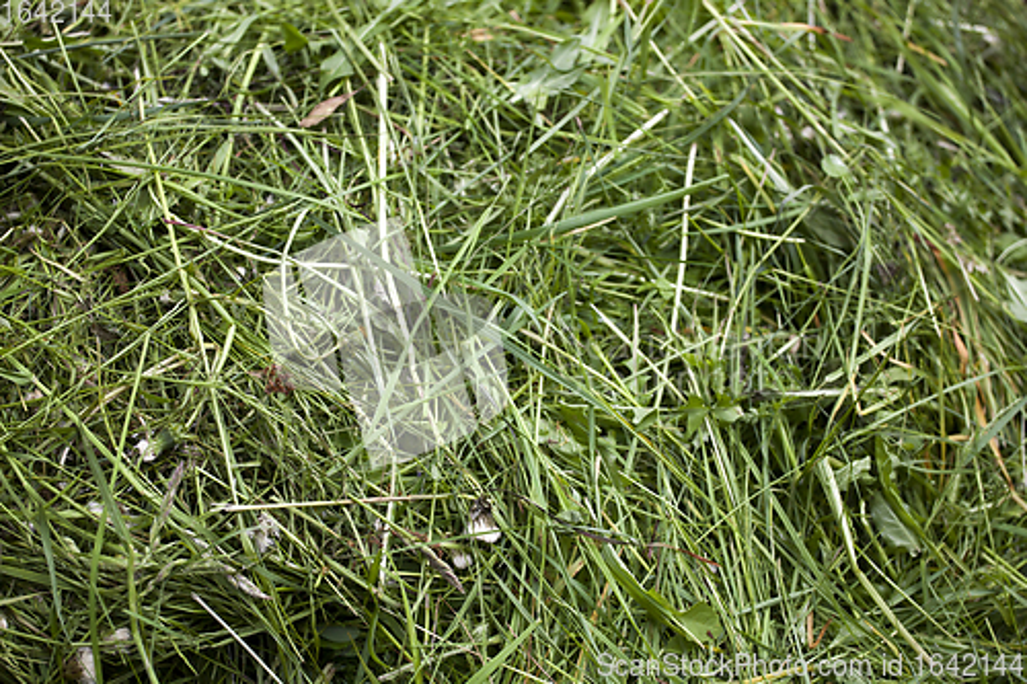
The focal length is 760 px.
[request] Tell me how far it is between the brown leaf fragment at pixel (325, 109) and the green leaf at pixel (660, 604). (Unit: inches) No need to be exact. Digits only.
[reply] 10
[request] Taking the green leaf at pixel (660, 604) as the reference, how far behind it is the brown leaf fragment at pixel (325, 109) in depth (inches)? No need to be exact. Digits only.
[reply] 2
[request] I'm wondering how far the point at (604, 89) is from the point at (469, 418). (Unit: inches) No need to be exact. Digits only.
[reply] 7
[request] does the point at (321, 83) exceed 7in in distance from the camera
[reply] Yes.
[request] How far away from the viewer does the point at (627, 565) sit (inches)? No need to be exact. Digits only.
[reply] 12
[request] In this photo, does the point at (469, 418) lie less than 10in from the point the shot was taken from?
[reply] No.
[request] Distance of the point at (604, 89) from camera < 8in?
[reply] No.
